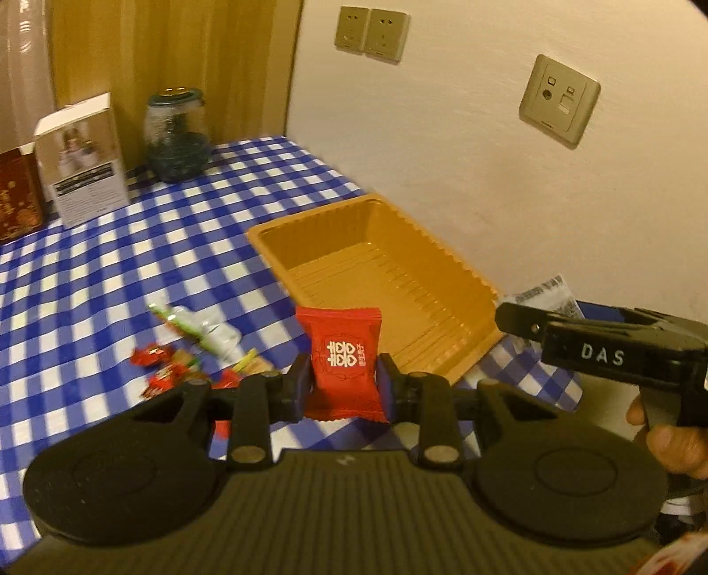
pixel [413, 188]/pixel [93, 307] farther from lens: pixel [413, 188]
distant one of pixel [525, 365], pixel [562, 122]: pixel [525, 365]
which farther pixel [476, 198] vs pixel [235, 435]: pixel [476, 198]
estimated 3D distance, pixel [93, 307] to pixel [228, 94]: 501 millimeters
